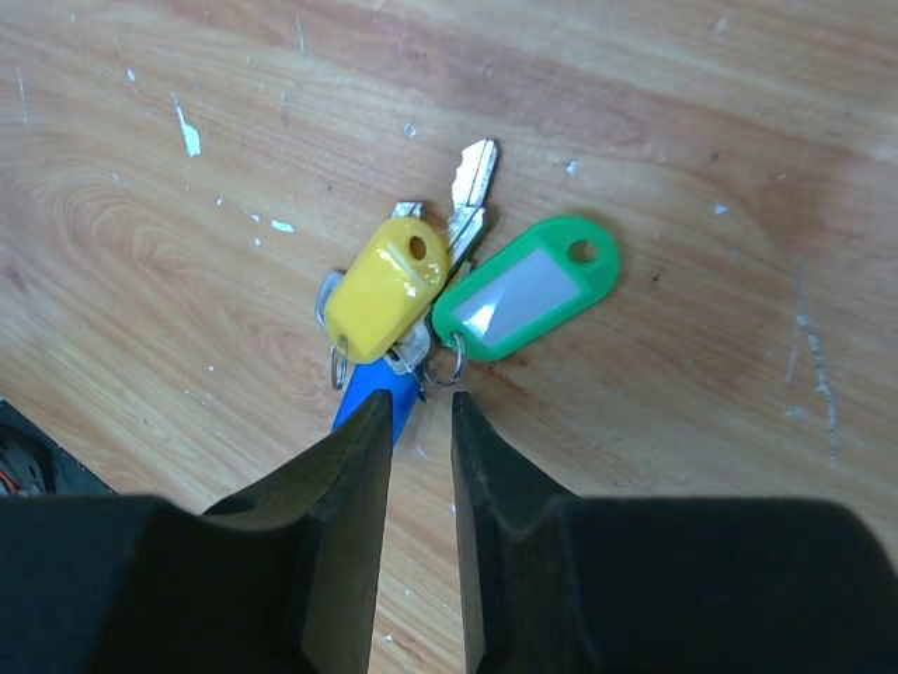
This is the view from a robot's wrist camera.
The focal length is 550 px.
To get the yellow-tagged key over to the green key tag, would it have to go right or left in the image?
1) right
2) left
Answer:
1
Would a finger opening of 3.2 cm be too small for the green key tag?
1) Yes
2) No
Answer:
2
